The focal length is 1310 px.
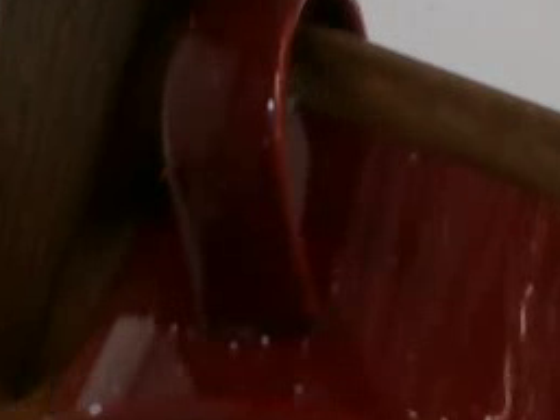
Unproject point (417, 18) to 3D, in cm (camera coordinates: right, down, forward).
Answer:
(4.0, -5.6, 38.9)

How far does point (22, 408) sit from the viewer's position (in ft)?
0.902

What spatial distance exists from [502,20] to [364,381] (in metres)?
0.282

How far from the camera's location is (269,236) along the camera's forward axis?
0.141m

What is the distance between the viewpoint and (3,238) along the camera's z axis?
0.757ft

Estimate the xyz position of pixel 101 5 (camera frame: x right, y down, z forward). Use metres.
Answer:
(-0.022, -0.025, 0.167)

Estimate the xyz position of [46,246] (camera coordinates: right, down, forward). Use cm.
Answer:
(-3.9, 0.6, 22.3)

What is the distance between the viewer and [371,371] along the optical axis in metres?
0.135

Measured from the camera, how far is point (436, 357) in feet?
0.458

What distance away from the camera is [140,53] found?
6.74 inches

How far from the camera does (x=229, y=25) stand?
0.151m

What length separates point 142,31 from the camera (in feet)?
0.549

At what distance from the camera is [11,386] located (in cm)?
27.1
